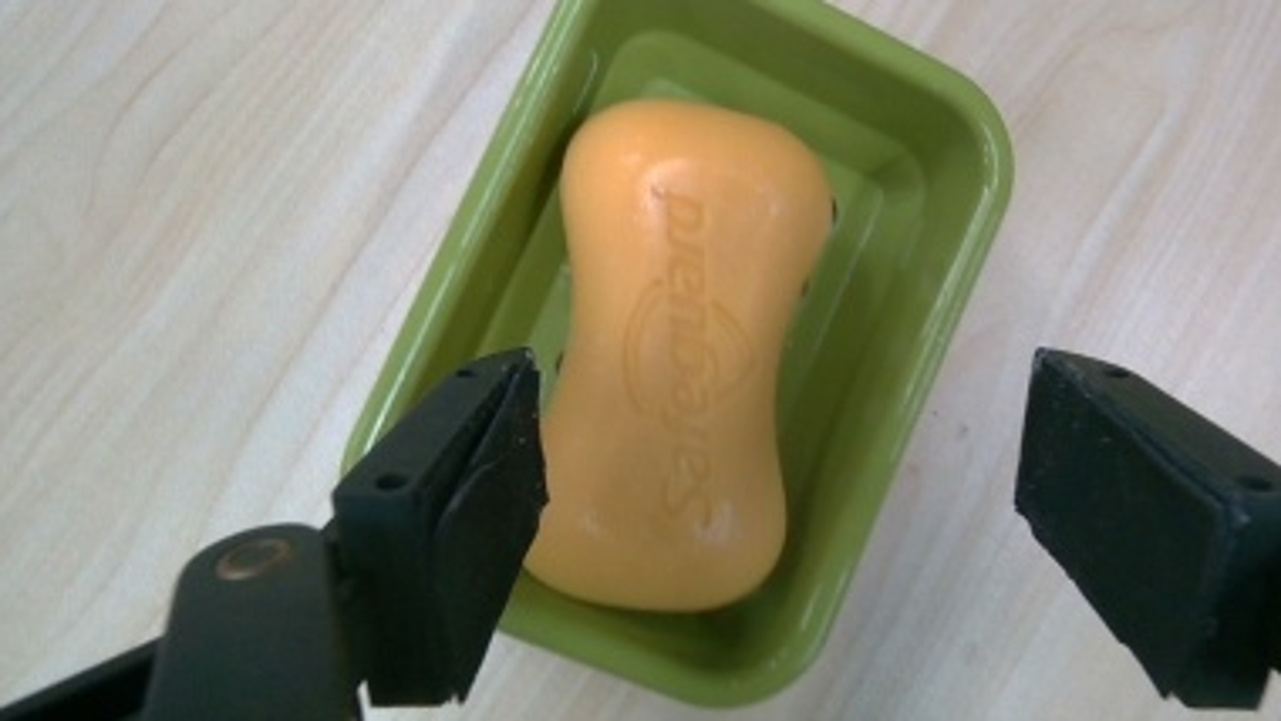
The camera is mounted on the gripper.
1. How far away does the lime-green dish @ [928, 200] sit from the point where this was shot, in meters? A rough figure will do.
0.15 meters
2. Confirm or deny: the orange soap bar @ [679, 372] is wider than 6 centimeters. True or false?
false
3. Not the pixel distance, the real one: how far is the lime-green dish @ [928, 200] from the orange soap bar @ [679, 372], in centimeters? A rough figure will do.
7 centimeters
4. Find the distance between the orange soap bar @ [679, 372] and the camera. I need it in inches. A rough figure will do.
5 inches
